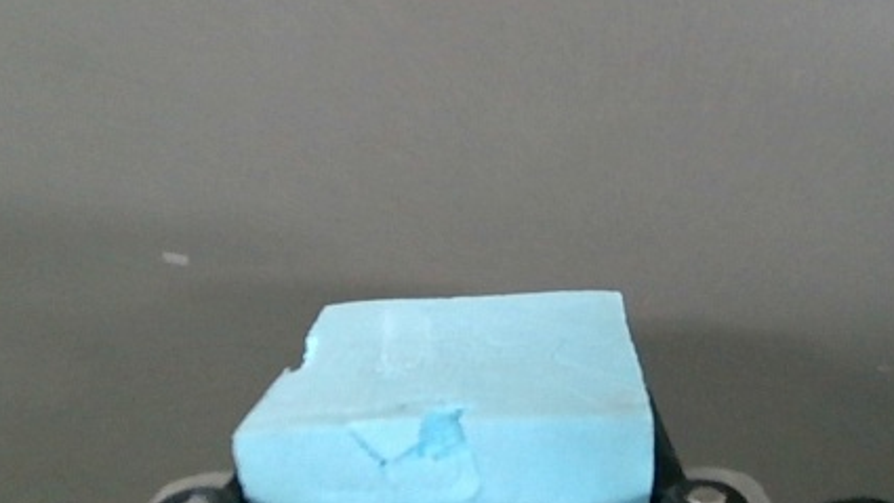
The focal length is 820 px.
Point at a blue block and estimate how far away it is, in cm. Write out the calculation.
Position in the image: (447, 472)
Edges: (238, 471), (651, 471)
Span in pixels = 651 - 238 = 413 px
True span: about 6.0 cm
Depth = focal length * true span / span in pixels = 820 * 6.0 / 413 = 11.9 cm
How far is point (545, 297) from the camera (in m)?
0.159
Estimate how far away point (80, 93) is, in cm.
26.7
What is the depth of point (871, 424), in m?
0.274
